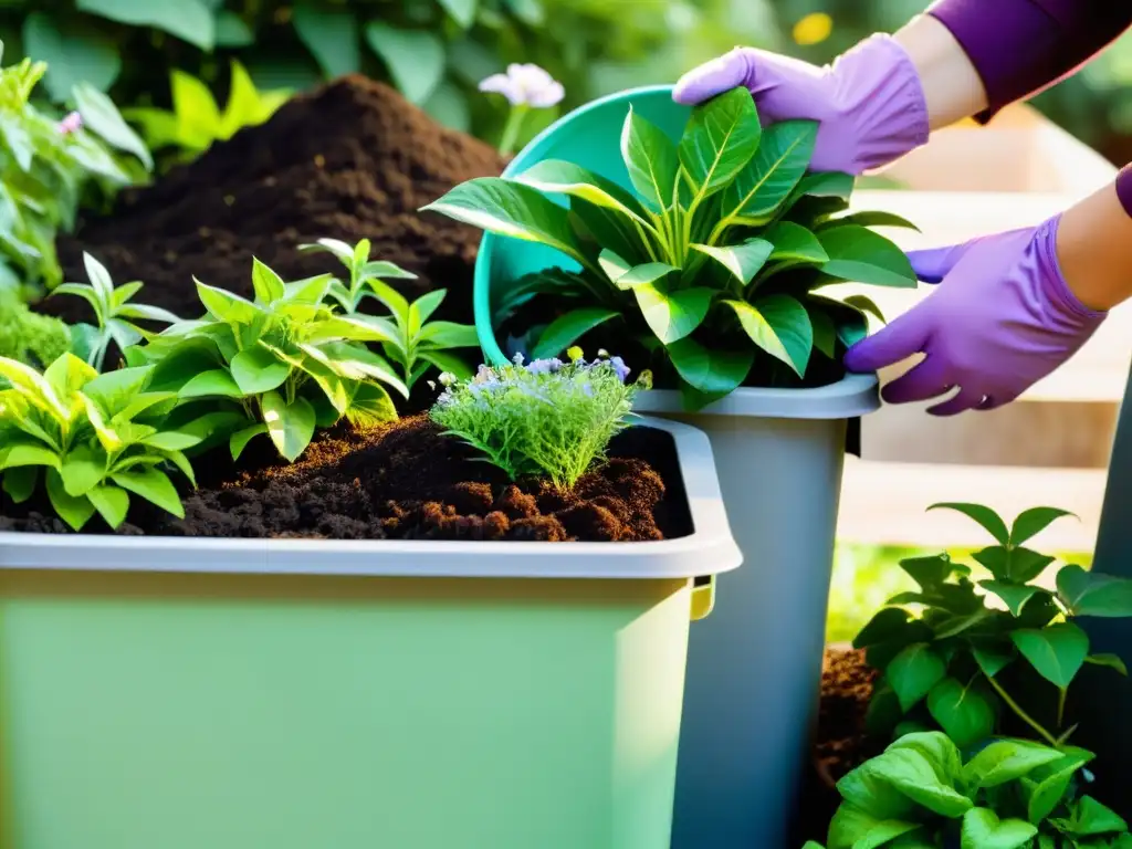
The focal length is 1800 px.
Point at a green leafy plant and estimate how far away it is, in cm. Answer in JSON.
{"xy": [700, 244], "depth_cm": 119.8}
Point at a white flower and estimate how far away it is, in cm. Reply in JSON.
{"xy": [525, 86], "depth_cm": 166.1}
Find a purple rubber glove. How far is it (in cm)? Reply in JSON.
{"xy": [829, 96], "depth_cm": 133.2}
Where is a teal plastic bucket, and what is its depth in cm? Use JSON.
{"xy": [577, 148], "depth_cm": 136.9}
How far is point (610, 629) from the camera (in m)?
1.017
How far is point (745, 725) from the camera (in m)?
1.258
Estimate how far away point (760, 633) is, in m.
1.243
